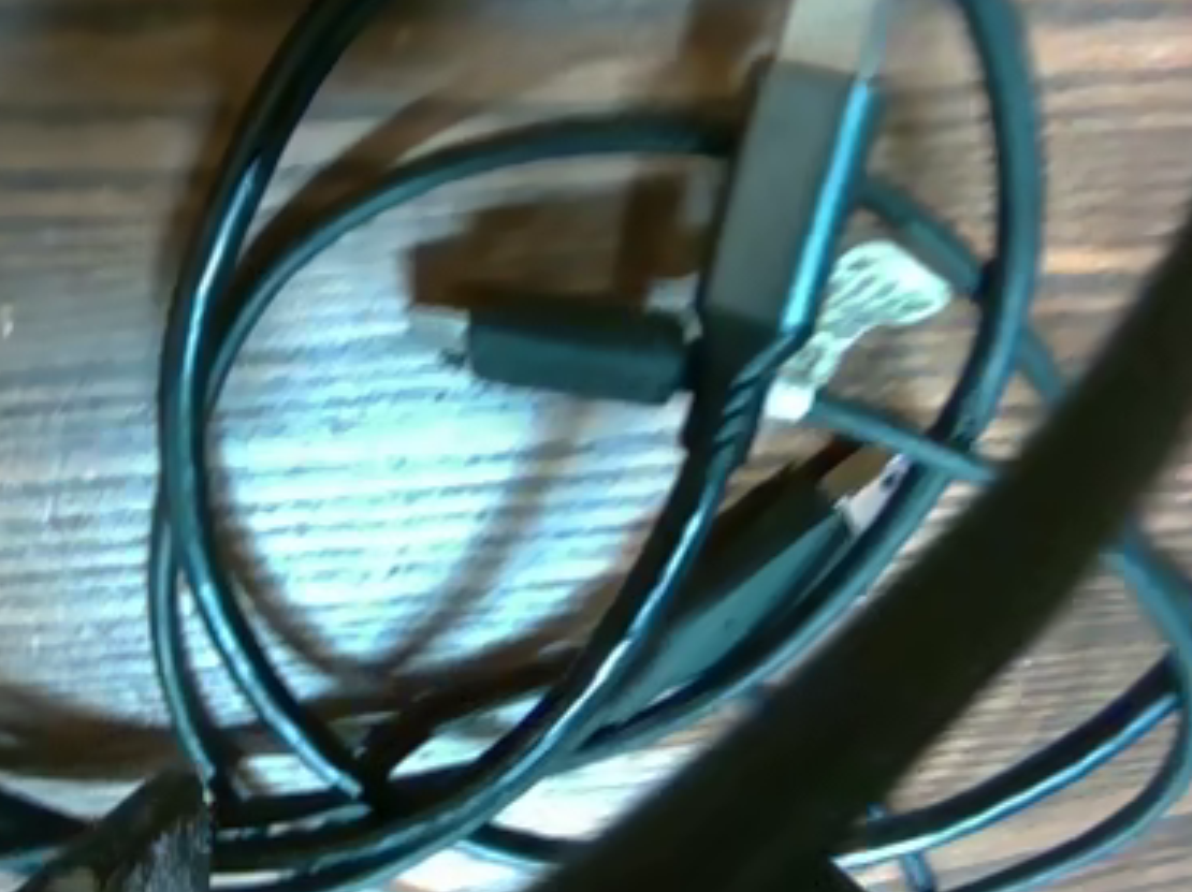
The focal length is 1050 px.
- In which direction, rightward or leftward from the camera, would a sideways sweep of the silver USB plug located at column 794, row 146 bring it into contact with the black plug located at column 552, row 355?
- Leftward.
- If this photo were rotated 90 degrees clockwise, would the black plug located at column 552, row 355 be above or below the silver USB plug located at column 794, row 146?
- Above.
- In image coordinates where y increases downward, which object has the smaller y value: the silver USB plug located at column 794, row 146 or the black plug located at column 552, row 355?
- The silver USB plug.
